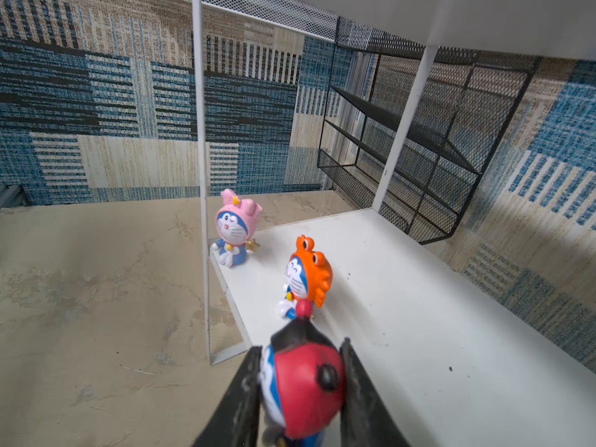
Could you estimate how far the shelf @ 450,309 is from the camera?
192 mm
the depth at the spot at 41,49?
430 mm
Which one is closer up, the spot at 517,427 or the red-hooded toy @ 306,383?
The red-hooded toy @ 306,383
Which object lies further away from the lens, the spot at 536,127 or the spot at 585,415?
The spot at 536,127
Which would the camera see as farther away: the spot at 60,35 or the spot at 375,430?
The spot at 60,35
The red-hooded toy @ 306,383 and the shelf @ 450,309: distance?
168 mm
